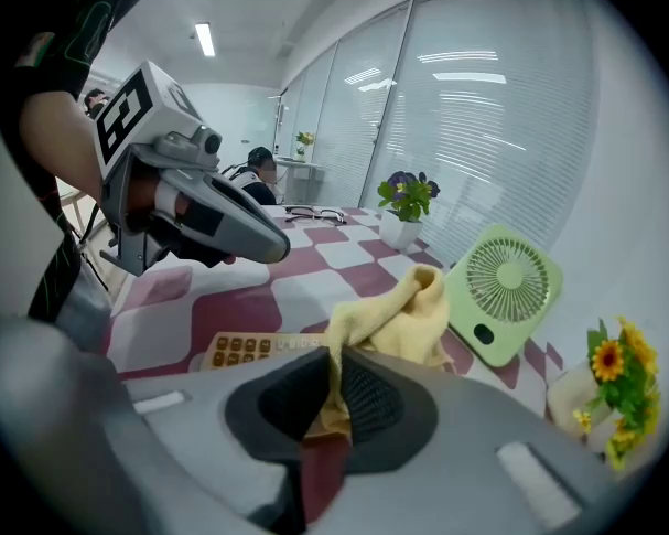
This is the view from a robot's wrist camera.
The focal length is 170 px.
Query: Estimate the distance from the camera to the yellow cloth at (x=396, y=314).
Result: The z-distance from the camera to the yellow cloth at (x=396, y=314) is 11 centimetres.
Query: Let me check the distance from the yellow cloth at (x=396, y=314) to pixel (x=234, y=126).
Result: Measured point to point, the yellow cloth at (x=396, y=314) and pixel (x=234, y=126) are 466 centimetres apart.
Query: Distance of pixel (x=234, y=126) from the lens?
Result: The scene depth at pixel (x=234, y=126) is 267 centimetres.
